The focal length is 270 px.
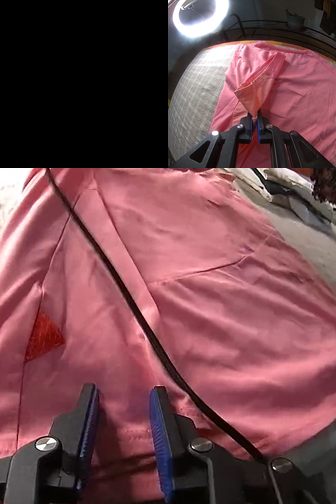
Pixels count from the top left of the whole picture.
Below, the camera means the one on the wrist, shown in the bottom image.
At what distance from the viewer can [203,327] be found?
0.18 m

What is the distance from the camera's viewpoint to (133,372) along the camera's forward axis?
0.498 ft

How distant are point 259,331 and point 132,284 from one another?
0.10 m

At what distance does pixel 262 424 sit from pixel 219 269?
0.12 metres

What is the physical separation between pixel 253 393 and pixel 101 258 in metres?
0.14

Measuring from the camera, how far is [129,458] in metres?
0.12

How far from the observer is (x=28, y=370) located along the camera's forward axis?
0.435ft

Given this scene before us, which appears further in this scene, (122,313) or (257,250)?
(257,250)

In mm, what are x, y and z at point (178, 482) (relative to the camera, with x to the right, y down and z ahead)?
(5, 44, 75)

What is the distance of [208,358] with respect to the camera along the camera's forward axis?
16.9cm

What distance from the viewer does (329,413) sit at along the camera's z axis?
0.17 metres

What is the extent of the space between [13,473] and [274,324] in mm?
192

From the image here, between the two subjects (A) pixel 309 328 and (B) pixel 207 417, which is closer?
(B) pixel 207 417

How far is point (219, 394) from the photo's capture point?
0.519ft

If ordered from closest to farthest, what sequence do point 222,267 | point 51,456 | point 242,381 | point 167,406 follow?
point 51,456 → point 167,406 → point 242,381 → point 222,267

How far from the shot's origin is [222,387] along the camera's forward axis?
0.527 feet

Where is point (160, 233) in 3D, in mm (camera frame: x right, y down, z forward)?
(-4, -90, 228)

